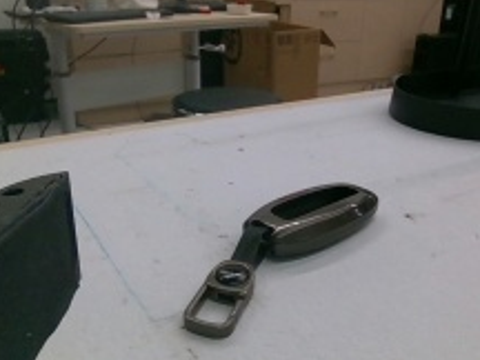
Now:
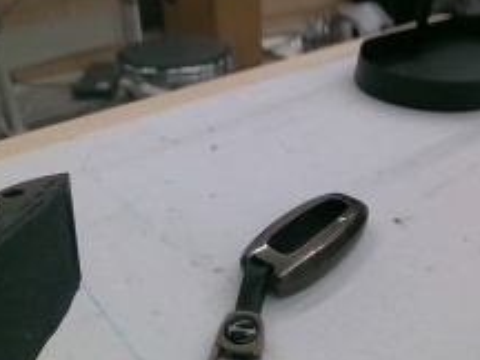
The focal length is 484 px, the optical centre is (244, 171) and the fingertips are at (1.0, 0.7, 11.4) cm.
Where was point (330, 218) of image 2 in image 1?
[334, 199]
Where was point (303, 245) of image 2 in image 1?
[304, 214]
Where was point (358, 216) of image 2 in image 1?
[365, 202]
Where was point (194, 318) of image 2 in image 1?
[191, 268]
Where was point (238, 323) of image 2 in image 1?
[229, 268]
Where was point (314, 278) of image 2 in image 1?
[314, 248]
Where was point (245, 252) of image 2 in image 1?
[249, 218]
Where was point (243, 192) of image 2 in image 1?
[260, 182]
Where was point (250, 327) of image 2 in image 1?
[239, 272]
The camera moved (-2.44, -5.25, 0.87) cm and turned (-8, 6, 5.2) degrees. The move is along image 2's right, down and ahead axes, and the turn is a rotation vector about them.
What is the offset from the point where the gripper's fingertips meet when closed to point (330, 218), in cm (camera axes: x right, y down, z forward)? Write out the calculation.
Match in image 1: (334, 199)
Lens distortion: small
With the camera's turn undone = (334, 199) rotated by (8, -6, -5.2) degrees = (282, 126)
Parallax in y = 126 - 218 = -92 px
Pixels from centre = 126 - 171 = -45 px
Depth = (focal length · move down - pixels from centre · move ahead) / parallax = (484 · (-5.25) - (-45) · 0.87) / (-92) = (-2541 - (-39.15)) / (-92) = -2501.85 / (-92) = 27.2 cm
Right of the camera = (x - centre x) · depth / focal length = (330 - 244) · 27.2 / 484 = 4.8 cm
Down from the camera = (y - centre y) · depth / focal length = (218 - 171) · 27.2 / 484 = 2.6 cm
Offset = (right, down, depth) - fingertips = (4.8, 2.6, 27.2) - (1.0, 0.7, 11.4) = (3.8, 1.9, 15.8) cm
Between the fingers? no
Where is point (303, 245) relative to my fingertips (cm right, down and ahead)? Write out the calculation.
Match in image 1: (304, 214)
Lens distortion: small
With the camera's turn undone = (304, 214) rotated by (8, -6, -5.2) degrees = (253, 143)
Parallax in y = 143 - 245 = -102 px
Pixels from centre = 143 - 171 = -28 px
Depth = (focal length · move down - pixels from centre · move ahead) / parallax = (484 · (-5.25) - (-28) · 0.87) / (-102) = (-2541 - (-24.36)) / (-102) = -2516.64 / (-102) = 24.7 cm
Right of the camera = (x - centre x) · depth / focal length = (303 - 244) · 24.7 / 484 = 3.0 cm
Down from the camera = (y - centre y) · depth / focal length = (245 - 171) · 24.7 / 484 = 3.8 cm
Offset = (right, down, depth) - fingertips = (3.0, 3.8, 24.7) - (1.0, 0.7, 11.4) = (2.0, 3.1, 13.3) cm
Between the fingers? no
